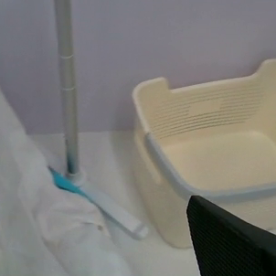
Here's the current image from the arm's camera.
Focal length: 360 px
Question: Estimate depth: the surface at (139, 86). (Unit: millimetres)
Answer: 641 millimetres

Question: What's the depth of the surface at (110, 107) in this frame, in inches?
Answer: 30.6 inches

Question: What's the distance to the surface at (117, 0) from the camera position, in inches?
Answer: 23.7 inches

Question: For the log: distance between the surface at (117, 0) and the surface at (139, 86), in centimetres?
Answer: 14.6 centimetres

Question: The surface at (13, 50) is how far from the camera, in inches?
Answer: 25.0 inches

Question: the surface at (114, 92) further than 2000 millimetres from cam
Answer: no

